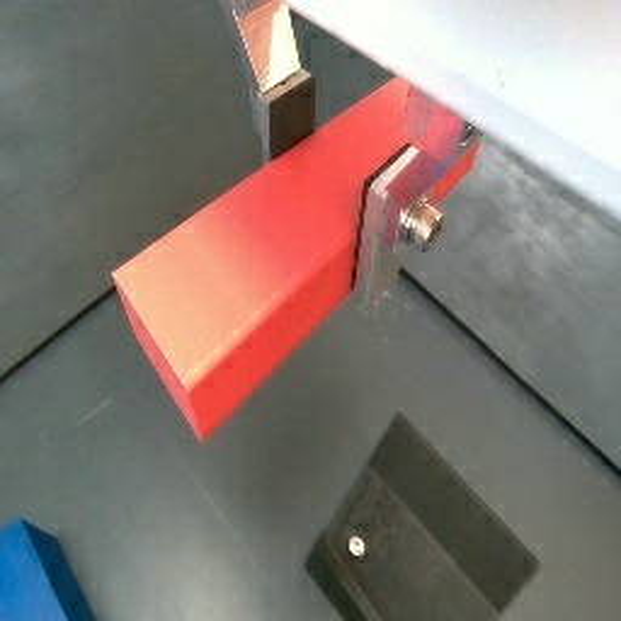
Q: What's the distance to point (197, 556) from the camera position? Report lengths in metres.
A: Estimated at 0.270 m.
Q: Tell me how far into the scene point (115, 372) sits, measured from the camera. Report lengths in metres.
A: About 0.324 m.
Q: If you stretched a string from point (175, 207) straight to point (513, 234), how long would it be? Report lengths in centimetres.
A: Close to 32.7 cm.
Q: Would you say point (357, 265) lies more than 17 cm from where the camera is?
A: No
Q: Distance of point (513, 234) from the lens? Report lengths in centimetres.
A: Roughly 35.2 cm from the viewpoint.
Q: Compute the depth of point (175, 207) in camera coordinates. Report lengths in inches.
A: Point (175, 207) sits about 15.1 in away.
